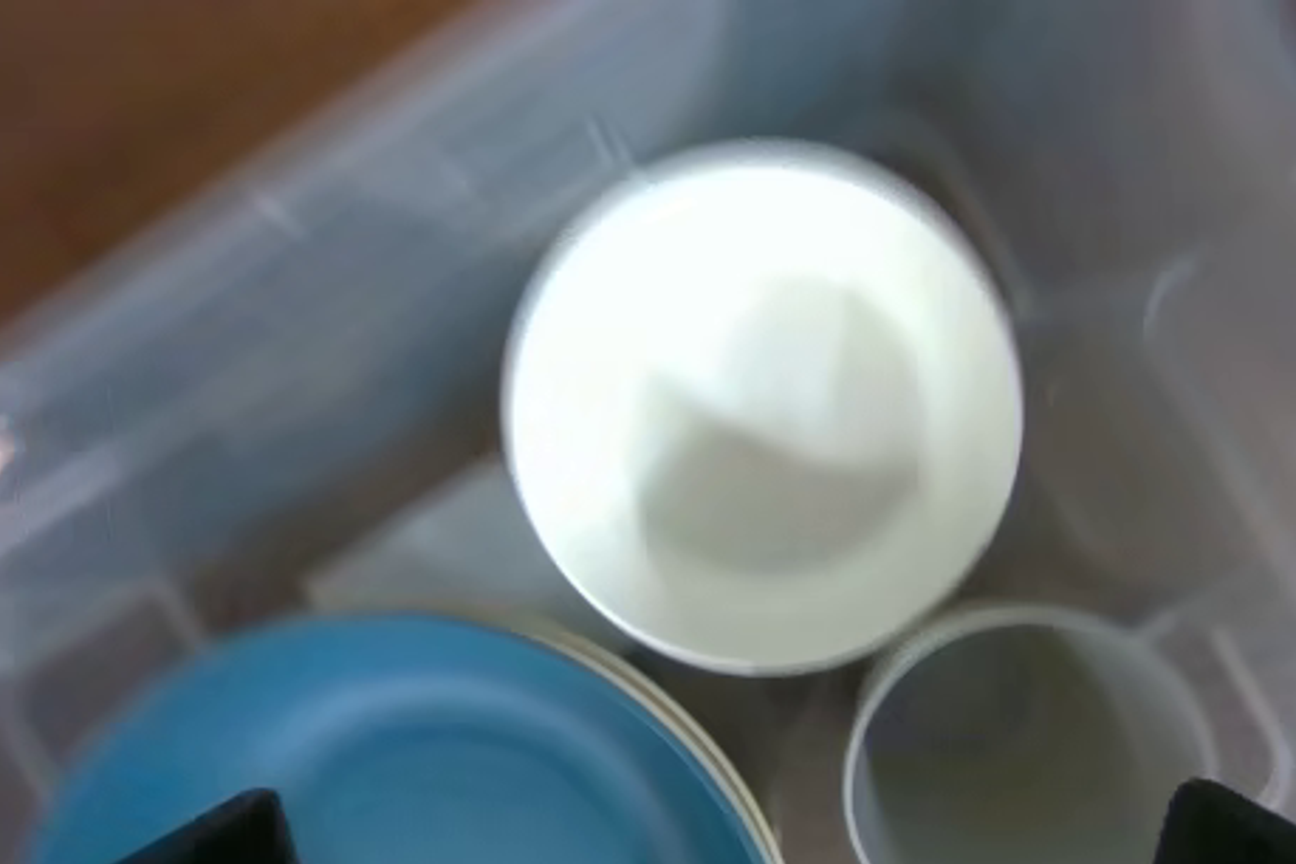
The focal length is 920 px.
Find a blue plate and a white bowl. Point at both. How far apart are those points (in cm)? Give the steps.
Blue plate: at (532, 851), depth ≈ 27.0 cm
White bowl: at (766, 371), depth ≈ 24.7 cm
Gap across the image ≈ 15.4 cm
Depth gap = 27.0 − 24.7 = 2.3 cm
Distance = √(gap across the image² + depth gap²) = √(15.4² + 2.3²) = 15.6 cm
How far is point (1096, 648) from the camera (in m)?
0.279
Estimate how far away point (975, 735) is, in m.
0.284
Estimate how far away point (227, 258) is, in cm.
15.0
